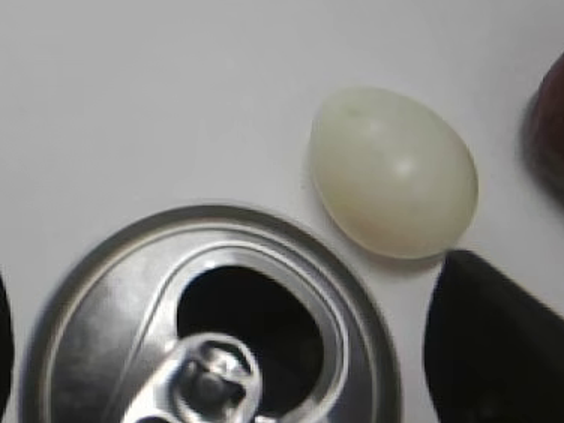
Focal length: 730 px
| viewer distance to the spot at (56, 174) | 25.3 centimeters |
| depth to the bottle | not in frame |
| white egg position in the image | (395, 170) |
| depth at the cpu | not found |
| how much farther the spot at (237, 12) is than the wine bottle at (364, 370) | not in frame |
